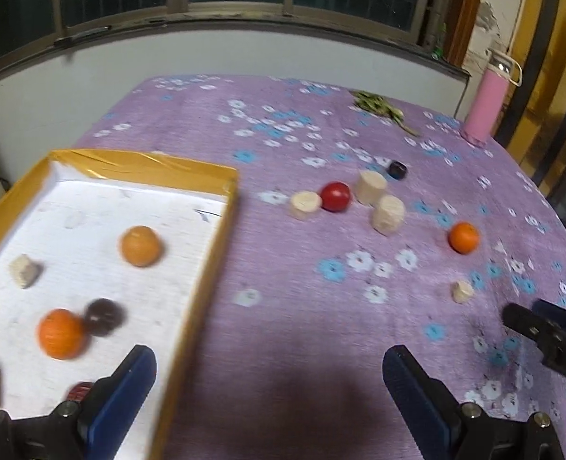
**In this picture, how far from the camera is the dark fruit at pixel (104, 316)? Reply in plain English.**
Roughly 15.7 centimeters from the viewpoint.

**Straight-line distance, the dark fruit at pixel (104, 316) to pixel (343, 353)? Reply in plain English.**
Just about 16.6 centimeters.

**what depth is pixel (269, 415) at
Reply in plain English.**
Somewhere near 14.8 centimeters.

**Not the pixel distance, the real one: how far is pixel (269, 415) from pixel (78, 197)? Reply in plain English.**
About 27.7 centimeters, straight-line.

**What's nearer the camera in this picture, pixel (78, 197) or pixel (343, 353)? Reply in plain English.**
I'd say pixel (343, 353).

**Checking: how far is pixel (251, 46) from my camera right now? Reply in plain English.**
Maybe 104.6 centimeters.

